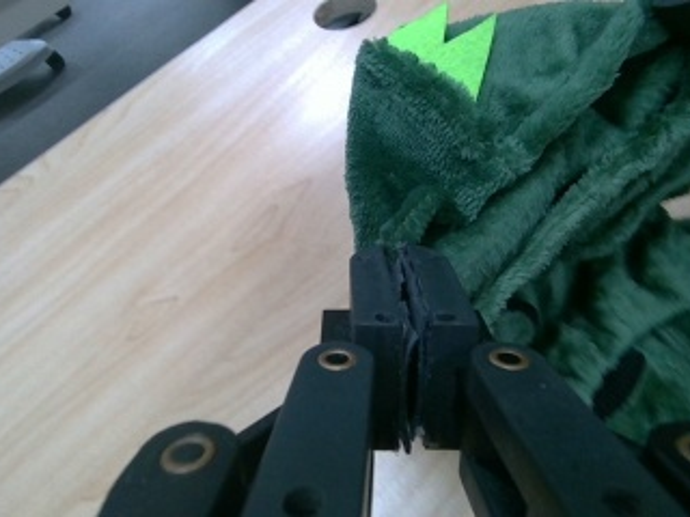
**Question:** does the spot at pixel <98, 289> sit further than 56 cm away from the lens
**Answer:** no

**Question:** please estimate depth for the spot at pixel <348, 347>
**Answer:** 7.2 cm

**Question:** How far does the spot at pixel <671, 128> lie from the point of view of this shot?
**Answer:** 12.7 cm

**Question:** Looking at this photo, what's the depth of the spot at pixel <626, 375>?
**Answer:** 15.9 cm

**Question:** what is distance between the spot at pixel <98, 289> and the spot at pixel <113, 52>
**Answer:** 150.0 cm

